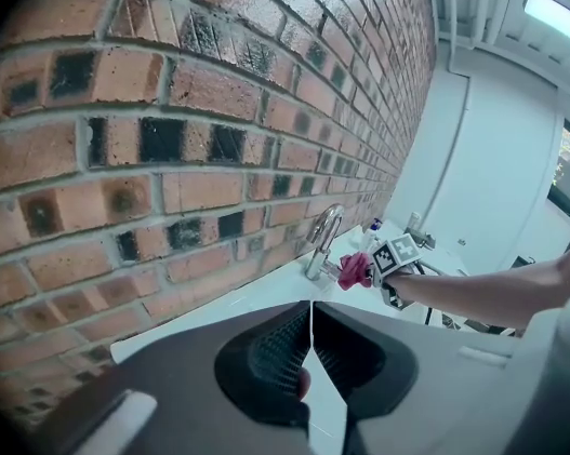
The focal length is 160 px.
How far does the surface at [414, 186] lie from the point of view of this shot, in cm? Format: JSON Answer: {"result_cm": 112.9}
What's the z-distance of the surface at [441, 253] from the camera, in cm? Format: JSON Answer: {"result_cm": 92.5}
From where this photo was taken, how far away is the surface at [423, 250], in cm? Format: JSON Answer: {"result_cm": 88.1}
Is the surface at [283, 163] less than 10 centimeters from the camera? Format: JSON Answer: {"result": false}
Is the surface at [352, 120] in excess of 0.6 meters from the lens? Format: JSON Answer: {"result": false}
